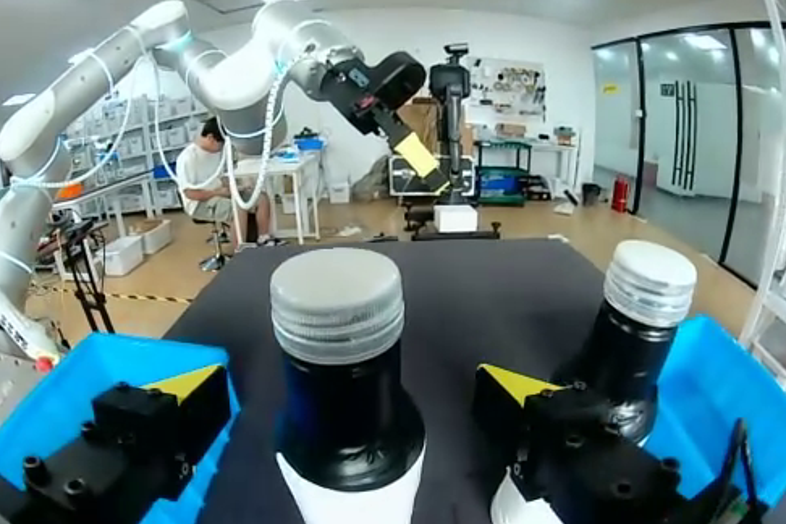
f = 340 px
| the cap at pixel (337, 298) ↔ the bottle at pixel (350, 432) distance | 4.7 centimeters. |
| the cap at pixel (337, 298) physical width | 3.7 centimeters. |
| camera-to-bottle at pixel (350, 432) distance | 9.9 centimeters. |
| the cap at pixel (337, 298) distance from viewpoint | 8.8 centimeters. |
